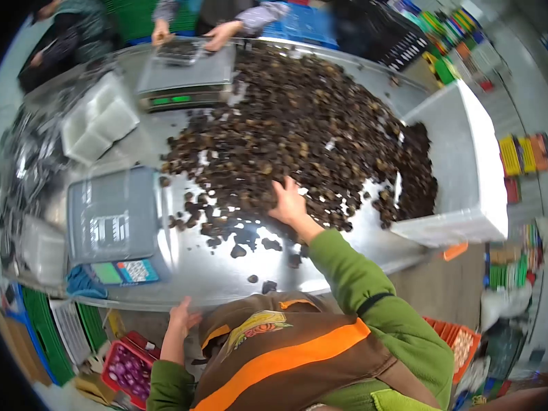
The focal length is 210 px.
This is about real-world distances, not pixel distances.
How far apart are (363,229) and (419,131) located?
593mm

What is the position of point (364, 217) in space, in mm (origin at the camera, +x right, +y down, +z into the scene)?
(335, 47, 728)

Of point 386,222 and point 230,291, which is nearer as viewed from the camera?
point 230,291

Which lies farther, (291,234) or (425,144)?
(425,144)

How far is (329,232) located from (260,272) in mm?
272

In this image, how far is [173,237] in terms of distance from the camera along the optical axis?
0.654 meters

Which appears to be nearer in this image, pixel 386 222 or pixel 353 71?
pixel 386 222

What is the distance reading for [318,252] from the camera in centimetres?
46.8

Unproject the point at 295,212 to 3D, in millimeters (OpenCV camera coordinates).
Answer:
(58, 20, 565)

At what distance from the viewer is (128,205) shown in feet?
1.464

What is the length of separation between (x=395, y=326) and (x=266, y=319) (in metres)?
0.187

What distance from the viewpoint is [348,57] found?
2.917 feet

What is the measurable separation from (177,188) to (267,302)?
1.445 feet

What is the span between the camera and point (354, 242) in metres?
0.692

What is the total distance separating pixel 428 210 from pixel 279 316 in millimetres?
674

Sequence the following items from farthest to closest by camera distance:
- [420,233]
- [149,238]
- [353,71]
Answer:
[353,71], [420,233], [149,238]

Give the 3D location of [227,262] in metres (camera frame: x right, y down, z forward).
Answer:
(-0.144, 0.172, 0.610)

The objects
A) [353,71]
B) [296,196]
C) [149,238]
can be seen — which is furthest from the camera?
[353,71]

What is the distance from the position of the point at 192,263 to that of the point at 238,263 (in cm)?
14.9

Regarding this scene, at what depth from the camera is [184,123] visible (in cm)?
64.7

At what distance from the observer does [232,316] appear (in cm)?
45.5

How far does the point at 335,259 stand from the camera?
1.373 feet

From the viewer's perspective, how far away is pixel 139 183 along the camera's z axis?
1.501 feet
